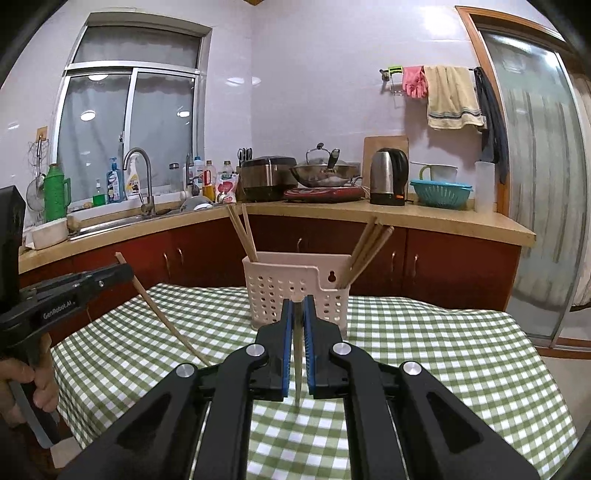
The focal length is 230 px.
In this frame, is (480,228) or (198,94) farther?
(198,94)

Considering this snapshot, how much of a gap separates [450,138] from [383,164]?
488mm

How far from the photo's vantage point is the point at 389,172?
2.594 feet

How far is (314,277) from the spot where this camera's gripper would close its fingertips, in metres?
0.229

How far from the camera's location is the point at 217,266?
0.958 meters

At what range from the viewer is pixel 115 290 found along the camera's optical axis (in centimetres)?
59.4

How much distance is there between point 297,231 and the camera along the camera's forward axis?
873 millimetres

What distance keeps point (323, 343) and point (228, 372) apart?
0.038 meters

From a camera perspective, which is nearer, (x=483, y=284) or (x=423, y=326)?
(x=423, y=326)

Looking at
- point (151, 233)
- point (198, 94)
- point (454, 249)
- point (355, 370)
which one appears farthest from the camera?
point (198, 94)

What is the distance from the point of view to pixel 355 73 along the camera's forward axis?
40.64 inches

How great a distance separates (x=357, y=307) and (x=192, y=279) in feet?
2.211

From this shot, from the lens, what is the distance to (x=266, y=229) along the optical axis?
3.194 feet

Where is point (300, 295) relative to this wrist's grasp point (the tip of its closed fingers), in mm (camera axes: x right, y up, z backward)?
(4, -41, -244)

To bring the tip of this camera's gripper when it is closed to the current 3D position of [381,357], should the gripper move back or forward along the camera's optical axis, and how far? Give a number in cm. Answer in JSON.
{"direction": "forward", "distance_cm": 19.9}

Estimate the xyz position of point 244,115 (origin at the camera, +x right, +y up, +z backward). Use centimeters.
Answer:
(-42.3, 107.9, -156.8)

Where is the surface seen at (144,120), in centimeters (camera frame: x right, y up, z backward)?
(-107.6, 90.3, -113.2)

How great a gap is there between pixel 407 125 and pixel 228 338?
4.060 feet

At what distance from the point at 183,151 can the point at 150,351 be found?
1537 millimetres

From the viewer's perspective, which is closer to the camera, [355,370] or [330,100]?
[355,370]

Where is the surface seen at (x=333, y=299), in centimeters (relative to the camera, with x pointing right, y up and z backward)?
(6.0, -8.2, -36.5)

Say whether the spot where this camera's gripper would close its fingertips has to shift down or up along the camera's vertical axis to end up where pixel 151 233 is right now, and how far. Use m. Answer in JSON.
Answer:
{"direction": "up", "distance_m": 0.094}

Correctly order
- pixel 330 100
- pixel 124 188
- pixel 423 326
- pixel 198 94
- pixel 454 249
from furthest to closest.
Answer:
pixel 198 94 → pixel 330 100 → pixel 124 188 → pixel 454 249 → pixel 423 326

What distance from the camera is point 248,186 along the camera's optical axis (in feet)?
3.684

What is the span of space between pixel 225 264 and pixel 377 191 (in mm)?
725

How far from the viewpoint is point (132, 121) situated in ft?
3.479

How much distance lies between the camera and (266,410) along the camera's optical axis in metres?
0.242
